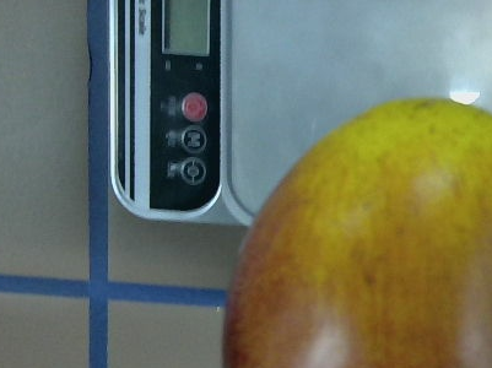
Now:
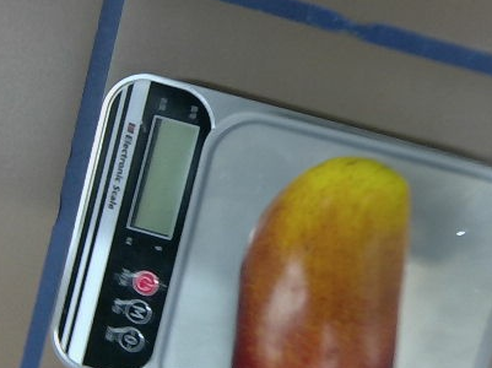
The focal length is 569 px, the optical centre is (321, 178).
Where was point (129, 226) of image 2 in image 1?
[164, 50]
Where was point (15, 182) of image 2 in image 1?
[37, 45]
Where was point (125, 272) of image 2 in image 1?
[172, 100]
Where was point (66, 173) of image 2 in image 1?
[87, 23]
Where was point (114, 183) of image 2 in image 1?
[139, 6]
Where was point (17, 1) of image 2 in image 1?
out of view
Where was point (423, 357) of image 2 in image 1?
out of view
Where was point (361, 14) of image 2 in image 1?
out of view
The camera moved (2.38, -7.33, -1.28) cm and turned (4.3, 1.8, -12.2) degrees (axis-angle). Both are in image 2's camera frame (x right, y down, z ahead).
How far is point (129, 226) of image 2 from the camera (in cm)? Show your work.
Match in image 1: (164, 50)
Lens distortion: small
Without the rotation = (164, 50) rotated by (-4.3, -1.8, 12.2) degrees = (173, 61)
Disparity in y = 61 - 226 = -165 px
Pixels from centre = 61 - 178 = -117 px
Depth = (focal length * move down - pixels from centre * move ahead) / disparity = (569 * (-7.33) - (-117) * (-1.28)) / (-165) = (-4170.77 - 149.76) / (-165) = -4320.53 / (-165) = 26.2 cm
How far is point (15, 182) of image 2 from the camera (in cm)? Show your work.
Match in image 1: (37, 45)
Lens distortion: small
Without the rotation = (37, 45) rotated by (-4.3, -1.8, 12.2) degrees = (50, 29)
Disparity in y = 29 - 182 = -153 px
Pixels from centre = 29 - 178 = -149 px
Depth = (focal length * move down - pixels from centre * move ahead) / disparity = (569 * (-7.33) - (-149) * (-1.28)) / (-153) = (-4170.77 - 190.72) / (-153) = -4361.49 / (-153) = 28.5 cm
